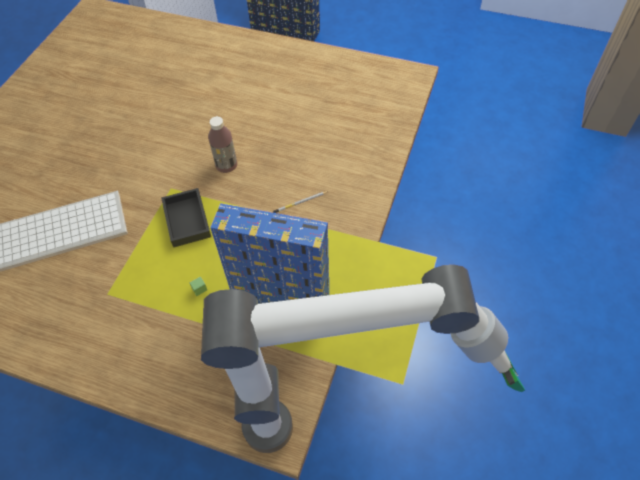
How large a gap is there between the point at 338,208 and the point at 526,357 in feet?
2.917

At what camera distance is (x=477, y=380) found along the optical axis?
1.825 meters

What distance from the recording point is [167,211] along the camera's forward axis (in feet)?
4.558

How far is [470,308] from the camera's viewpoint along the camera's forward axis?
827 mm

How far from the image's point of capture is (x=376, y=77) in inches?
65.09

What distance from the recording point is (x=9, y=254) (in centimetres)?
133.1

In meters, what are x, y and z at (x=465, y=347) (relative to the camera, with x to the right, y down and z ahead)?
(0.221, 0.163, 0.889)

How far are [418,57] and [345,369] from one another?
1.536 meters

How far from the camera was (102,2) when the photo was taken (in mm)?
1884

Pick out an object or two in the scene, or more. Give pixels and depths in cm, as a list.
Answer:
- bottle [222,146]: 139.3 cm
- box [272,253]: 104.9 cm

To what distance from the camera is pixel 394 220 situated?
2173 mm

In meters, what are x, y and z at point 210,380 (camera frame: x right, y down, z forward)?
(-0.219, 0.281, 1.170)

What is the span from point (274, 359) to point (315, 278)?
0.714 ft

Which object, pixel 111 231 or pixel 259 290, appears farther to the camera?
pixel 111 231

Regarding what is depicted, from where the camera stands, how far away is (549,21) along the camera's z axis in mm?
2792

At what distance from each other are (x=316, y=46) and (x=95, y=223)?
82.5 centimetres

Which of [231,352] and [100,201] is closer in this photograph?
[231,352]

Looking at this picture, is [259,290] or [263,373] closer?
[263,373]
